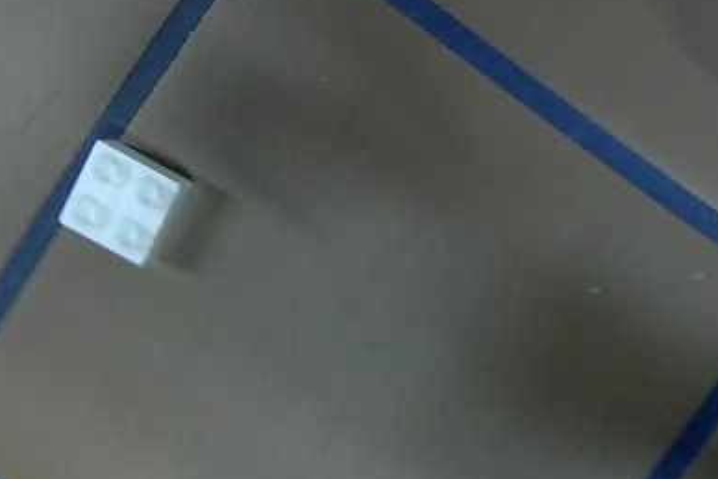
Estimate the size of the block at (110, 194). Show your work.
True size ≈ 3.5 cm
Endpoints: (77, 178), (167, 223)
Size in pixels = √((167 − 77)² + (223 − 178)²) = 101 px
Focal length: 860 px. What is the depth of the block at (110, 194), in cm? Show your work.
Depth = focal length × true size ÷ size in pixels = 860 × 3.5 ÷ 101 = 29.8 cm
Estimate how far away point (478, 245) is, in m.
0.317
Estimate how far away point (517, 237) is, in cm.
31.6
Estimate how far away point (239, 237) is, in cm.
31.8
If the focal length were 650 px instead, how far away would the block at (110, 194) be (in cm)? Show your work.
Depth = focal length × true size ÷ size in pixels = 650 × 3.5 ÷ 101 = 22.5 cm
